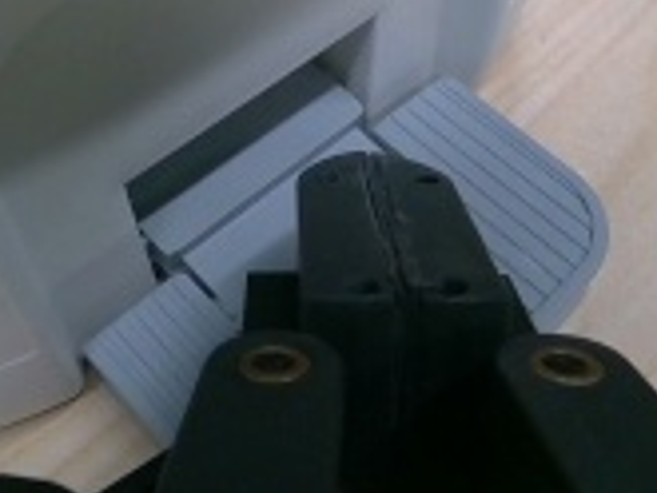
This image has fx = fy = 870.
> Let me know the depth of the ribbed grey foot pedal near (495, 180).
4.9 in
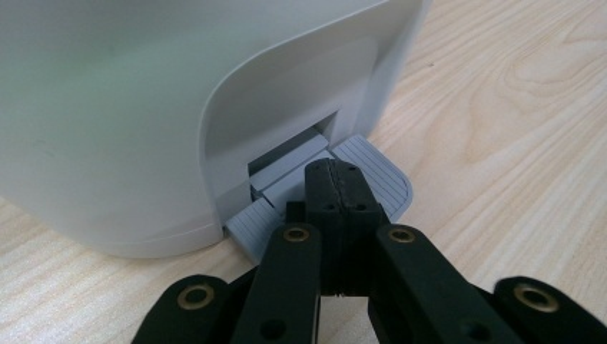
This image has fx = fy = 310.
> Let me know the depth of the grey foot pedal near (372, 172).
4.9 in
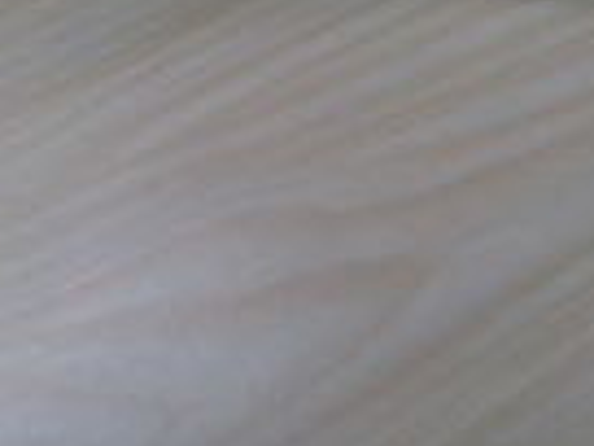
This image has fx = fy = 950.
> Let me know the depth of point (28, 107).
8.2 in
